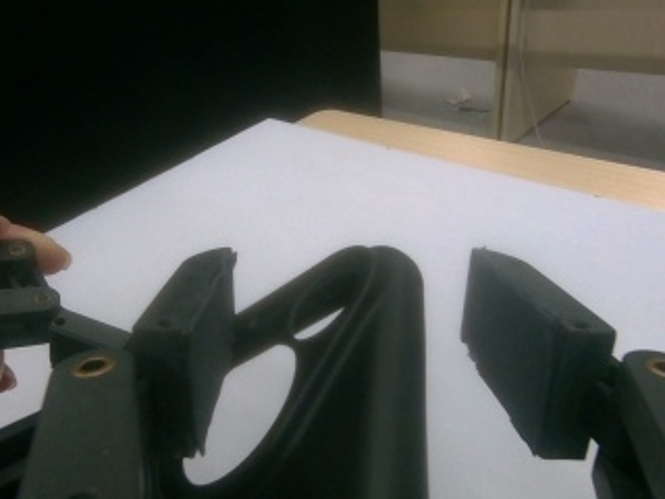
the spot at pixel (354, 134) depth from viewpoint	55.9 centimeters
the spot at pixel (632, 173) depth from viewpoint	40.6 centimeters
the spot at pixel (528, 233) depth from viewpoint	33.0 centimeters
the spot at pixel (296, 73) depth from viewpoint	156.9 centimeters
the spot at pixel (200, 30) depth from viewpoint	118.7 centimeters
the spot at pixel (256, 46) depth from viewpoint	138.1 centimeters
